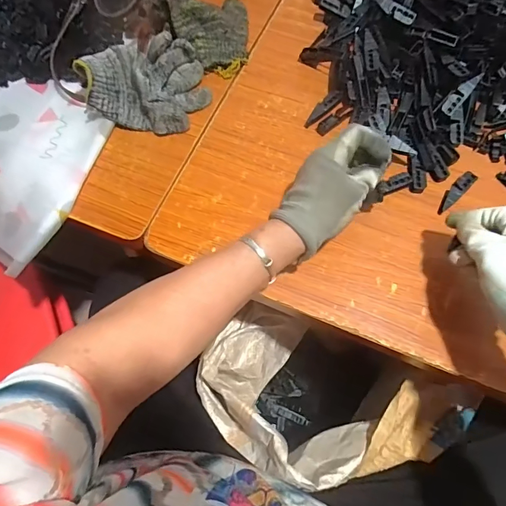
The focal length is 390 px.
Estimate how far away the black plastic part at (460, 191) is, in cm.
46.1
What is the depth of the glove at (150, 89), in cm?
48.9
